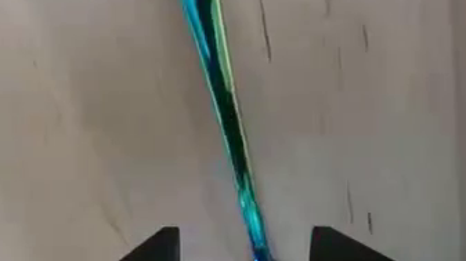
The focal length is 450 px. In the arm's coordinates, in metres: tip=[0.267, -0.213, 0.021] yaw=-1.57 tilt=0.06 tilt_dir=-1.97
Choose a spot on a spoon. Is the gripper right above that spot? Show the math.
Spoon: pixel (226, 122)
Where the gripper would land: (232, 197)
Offset right in the image ~ -0.003 m
Offset up in the image ~ 0.023 m
Image right, in the arm's axes = (cos(yaw), sin(yaw)) = (cos(-1.57), sin(-1.57)) = (0.001, -1.000)
Image up, in the arm's axes = (-sin(yaw), cos(yaw)) = (1.000, 0.001)
Move = offset right * image right + offset up * image up = -0.003 * (0.001, -1.000) + 0.023 * (1.000, 0.001) = (0.023, 0.003) m
New position = tip + move = (0.267, -0.213) + (0.023, 0.003) = (0.290, -0.210) m
Length of the move = sqrt(0.023**2 + 0.003**2) = 0.023 m
Lined up (within 0.02 m)? 0.023 >= 0.02, so no
